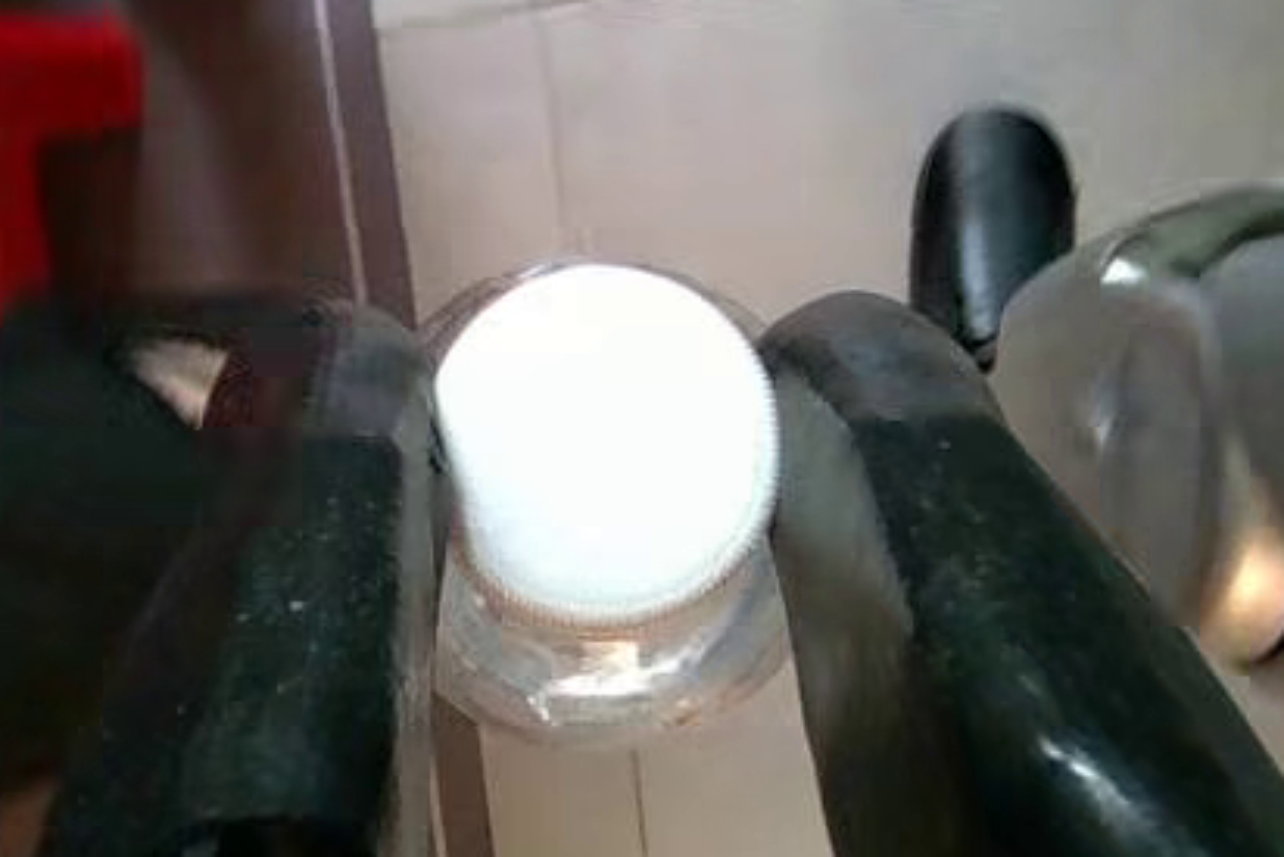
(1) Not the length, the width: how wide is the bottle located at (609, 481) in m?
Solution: Best guess: 0.023 m.
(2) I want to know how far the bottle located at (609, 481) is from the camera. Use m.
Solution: Roughly 0.090 m from the viewpoint.
